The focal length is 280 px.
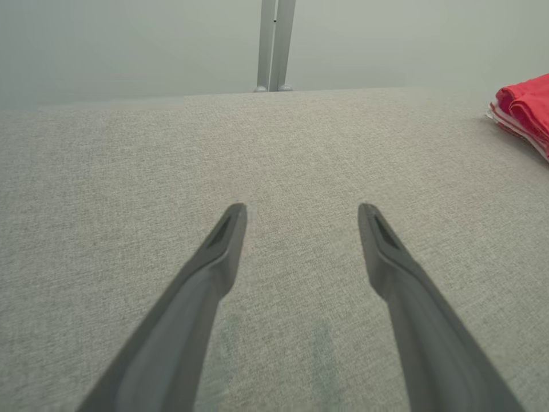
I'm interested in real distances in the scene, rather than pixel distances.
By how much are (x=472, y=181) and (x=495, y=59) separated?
2.879 ft

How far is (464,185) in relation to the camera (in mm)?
250

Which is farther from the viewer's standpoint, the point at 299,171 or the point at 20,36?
the point at 20,36

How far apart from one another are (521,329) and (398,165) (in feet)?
0.519

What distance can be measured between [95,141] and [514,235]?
1.196 feet

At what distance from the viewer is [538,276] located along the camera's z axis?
7.50 inches

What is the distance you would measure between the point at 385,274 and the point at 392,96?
41.3 centimetres

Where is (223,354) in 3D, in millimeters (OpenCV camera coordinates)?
(-25, 72, 138)

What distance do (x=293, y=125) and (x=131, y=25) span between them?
0.430 meters

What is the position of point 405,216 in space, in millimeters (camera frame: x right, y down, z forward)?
(103, 8, 212)

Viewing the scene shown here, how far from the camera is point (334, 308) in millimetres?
158

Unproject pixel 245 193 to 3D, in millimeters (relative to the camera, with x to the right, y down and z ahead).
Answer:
(-22, -10, 213)

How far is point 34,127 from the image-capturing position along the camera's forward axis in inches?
10.12

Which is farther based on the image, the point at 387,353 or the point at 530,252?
the point at 530,252

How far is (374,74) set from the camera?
754mm

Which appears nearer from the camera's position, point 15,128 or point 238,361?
point 238,361

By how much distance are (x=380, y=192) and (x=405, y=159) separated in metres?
0.068

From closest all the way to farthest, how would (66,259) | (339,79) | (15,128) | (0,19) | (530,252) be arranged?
(66,259)
(530,252)
(15,128)
(0,19)
(339,79)

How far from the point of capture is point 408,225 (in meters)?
0.207

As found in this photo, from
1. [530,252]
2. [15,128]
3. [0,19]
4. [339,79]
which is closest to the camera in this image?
[530,252]

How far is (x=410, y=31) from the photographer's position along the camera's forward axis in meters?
0.694

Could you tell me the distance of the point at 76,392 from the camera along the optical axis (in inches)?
4.82

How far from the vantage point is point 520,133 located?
33.2 cm
